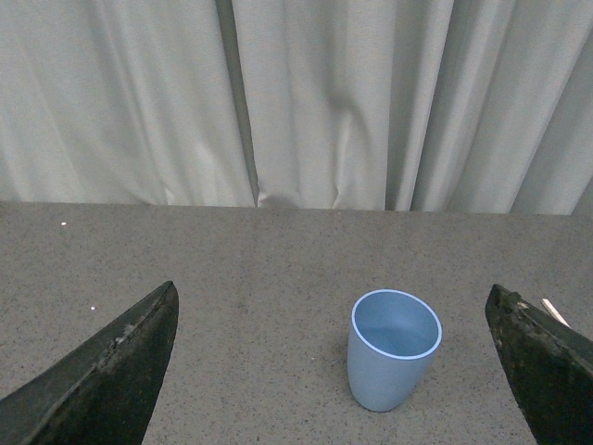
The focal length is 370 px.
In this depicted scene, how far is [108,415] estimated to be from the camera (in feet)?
0.227

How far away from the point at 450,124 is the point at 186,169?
1.436 ft

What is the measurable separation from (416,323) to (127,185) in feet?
1.687

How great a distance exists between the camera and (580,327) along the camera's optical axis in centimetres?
44.8

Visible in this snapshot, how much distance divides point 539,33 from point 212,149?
51.6 centimetres

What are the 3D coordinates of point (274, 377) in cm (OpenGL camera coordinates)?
(-2.3, -15.8, -38.9)

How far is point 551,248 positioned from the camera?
624 millimetres

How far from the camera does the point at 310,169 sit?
24.60 inches

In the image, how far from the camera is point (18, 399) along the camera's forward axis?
0.060 m

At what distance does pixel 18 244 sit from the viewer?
21.44 inches

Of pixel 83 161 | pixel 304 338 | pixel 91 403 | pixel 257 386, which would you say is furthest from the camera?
pixel 83 161

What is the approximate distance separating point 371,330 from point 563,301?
0.336 meters

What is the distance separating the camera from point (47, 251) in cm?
53.3

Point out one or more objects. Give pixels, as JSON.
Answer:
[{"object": "chopstick", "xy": [554, 313]}]

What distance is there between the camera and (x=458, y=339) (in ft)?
1.466

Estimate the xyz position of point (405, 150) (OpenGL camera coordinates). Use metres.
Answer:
(0.184, 0.130, -0.623)

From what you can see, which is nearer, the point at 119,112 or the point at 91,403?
the point at 91,403

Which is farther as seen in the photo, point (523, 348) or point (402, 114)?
point (402, 114)
